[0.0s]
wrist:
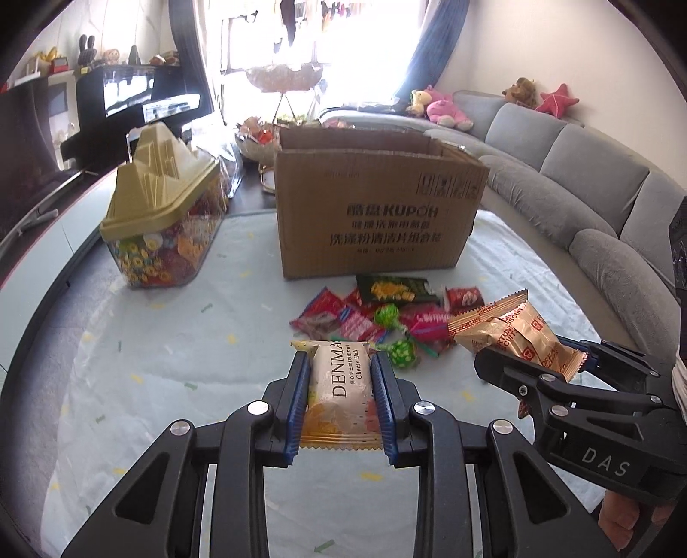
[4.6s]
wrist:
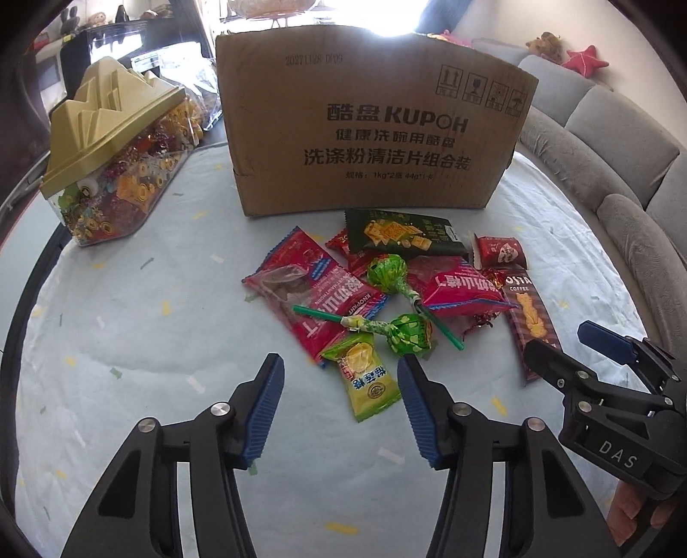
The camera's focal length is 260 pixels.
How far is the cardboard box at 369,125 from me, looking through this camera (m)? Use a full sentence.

The camera sees the cardboard box at 369,125 at a depth of 0.148 m.

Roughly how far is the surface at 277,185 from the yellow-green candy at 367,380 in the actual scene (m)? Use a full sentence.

The distance separating the surface at 277,185 and the yellow-green candy at 367,380 is roughly 0.147 m.

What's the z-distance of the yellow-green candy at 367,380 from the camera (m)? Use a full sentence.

The depth of the yellow-green candy at 367,380 is 0.123 m.

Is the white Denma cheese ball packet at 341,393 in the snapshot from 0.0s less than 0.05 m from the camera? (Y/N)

N.

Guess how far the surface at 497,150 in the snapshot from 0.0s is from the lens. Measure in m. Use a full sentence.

The distance from the camera to the surface at 497,150 in the snapshot from 0.0s is 1.334 m.

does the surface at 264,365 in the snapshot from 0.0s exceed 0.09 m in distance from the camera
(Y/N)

Y.

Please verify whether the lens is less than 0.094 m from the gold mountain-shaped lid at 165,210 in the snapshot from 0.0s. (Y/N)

N.

